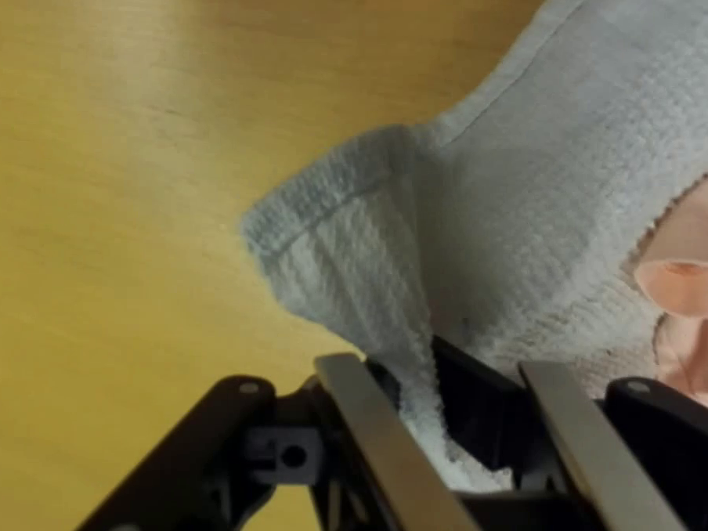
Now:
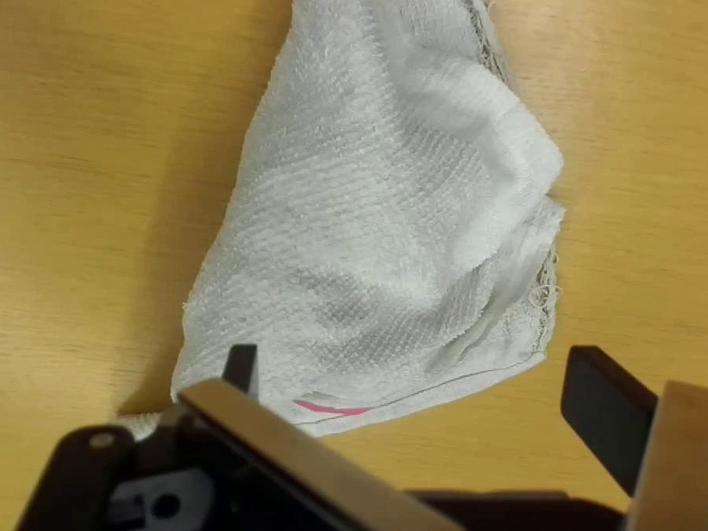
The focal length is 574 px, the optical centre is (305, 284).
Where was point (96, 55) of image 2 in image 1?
[462, 74]
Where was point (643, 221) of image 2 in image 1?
out of view
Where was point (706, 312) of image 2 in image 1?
out of view
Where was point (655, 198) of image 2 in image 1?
out of view
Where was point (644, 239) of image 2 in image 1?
out of view
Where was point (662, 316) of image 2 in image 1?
out of view
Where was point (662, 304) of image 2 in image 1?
out of view
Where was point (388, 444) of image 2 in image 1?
out of view
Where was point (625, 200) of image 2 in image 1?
out of view
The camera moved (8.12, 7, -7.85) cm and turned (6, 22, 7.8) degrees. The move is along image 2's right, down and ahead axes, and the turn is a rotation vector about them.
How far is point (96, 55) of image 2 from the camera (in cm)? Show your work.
Match in image 1: (462, 74)
Lens distortion: small
Corrected for the turn = (462, 74) rotated by (-6, -22, -7.8) degrees = (212, 140)
Shift in x = 212 − 96 = 116 px
Pixels from centre = 212 − 305 = -93 px
Depth = (focal length × move right − pixels from centre × move ahead) ÷ shift = (574 × 8.12 − (-93) × (-7.85)) ÷ 116 = (4660.88 − 730.05) ÷ 116 = 3930.83 ÷ 116 = 33.9 cm
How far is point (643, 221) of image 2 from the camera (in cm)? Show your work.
Match in image 1: out of view, so can't triangulate
Depth by eye ≈ 38.3 cm
